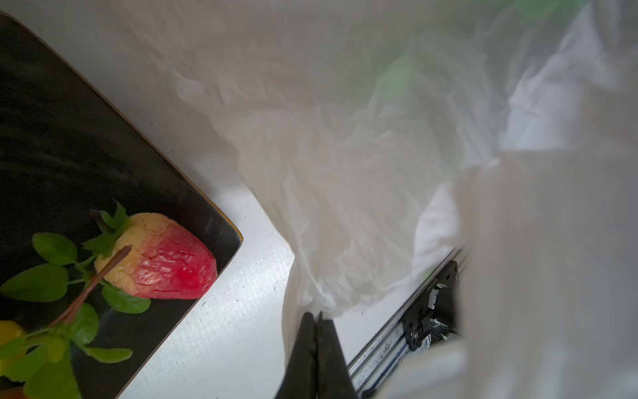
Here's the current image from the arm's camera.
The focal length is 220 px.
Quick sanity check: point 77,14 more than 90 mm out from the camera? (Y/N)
Y

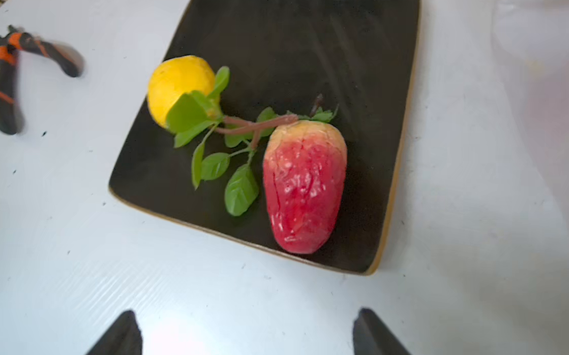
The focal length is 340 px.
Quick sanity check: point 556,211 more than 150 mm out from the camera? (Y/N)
Y

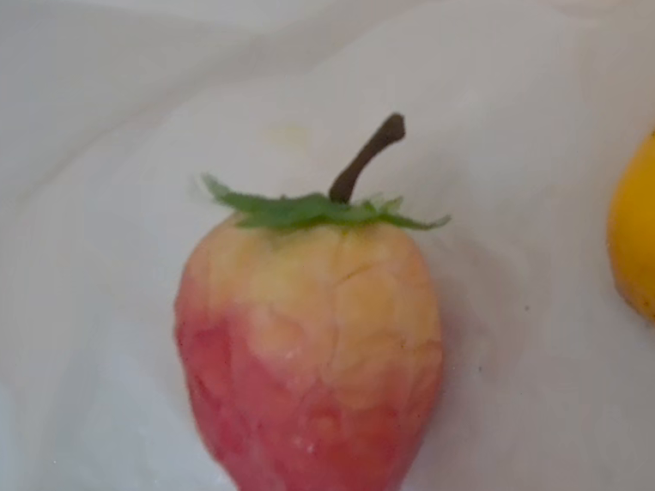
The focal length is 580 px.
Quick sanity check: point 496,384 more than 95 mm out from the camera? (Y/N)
Y

